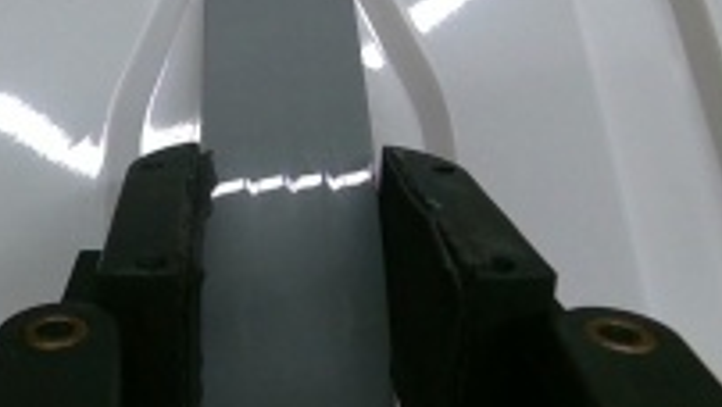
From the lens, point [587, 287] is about 11.0 cm away.
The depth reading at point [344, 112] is 10.3 cm.
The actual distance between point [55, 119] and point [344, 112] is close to 4.1 cm.
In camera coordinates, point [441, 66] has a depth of 11.8 cm.
